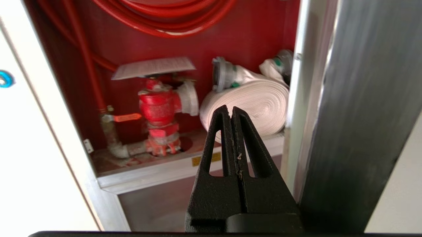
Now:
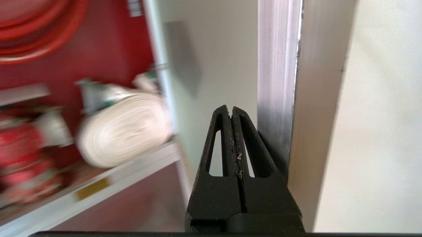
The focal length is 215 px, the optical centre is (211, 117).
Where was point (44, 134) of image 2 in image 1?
[181, 102]
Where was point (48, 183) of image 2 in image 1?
[173, 144]
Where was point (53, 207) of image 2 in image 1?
[175, 165]
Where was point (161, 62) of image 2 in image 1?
[297, 51]
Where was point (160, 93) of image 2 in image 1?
[287, 83]
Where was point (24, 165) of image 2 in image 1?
[162, 124]
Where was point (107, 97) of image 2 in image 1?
[237, 78]
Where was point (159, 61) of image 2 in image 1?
[296, 50]
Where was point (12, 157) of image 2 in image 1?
[158, 116]
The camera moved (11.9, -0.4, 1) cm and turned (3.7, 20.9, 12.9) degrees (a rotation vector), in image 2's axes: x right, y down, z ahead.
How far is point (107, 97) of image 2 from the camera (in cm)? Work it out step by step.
Match in image 1: (237, 78)
Lens distortion: small
With the camera's turn undone = (237, 78) rotated by (-3.7, -20.9, -12.9) degrees = (150, 95)
Disparity in x = 150 - 107 = 43 px
Pixels from centre = 150 - 211 = -61 px
Depth = (focal length * move right - pixels from centre * move ahead) / disparity = (215 * 11.9 - (-61) * 1) / 43 = (2558.5 - (-61)) / 43 = 2619.5 / 43 = 60.9 cm
